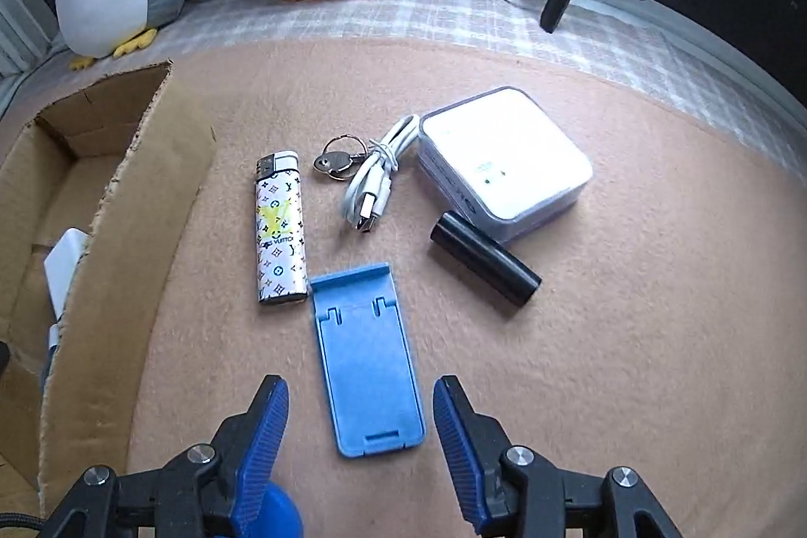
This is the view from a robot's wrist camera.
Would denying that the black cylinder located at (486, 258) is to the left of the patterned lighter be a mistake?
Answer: no
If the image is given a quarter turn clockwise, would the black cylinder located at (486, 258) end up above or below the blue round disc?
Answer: below
